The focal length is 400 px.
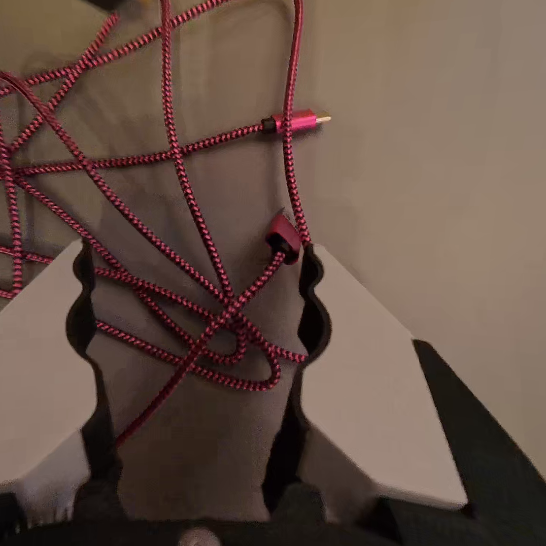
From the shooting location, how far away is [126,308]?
0.16 meters

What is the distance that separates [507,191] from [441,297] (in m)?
0.06

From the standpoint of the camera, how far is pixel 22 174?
0.16m

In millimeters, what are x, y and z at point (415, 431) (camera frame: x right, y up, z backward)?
(23, -28, -75)

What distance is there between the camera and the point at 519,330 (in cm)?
18.0

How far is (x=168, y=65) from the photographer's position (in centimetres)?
16.7

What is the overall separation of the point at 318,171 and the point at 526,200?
0.285 ft

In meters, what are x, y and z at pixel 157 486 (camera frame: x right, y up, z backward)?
(-0.046, -0.083, -0.147)

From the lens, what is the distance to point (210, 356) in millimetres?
155

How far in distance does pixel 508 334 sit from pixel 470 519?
0.13 meters

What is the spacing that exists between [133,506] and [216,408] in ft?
0.16

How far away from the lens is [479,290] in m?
0.18

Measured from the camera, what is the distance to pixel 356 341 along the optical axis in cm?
9.4

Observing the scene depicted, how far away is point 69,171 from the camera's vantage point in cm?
16.5

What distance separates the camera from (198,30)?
187 mm

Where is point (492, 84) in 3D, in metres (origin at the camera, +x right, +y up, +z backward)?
(0.093, 0.083, -0.201)
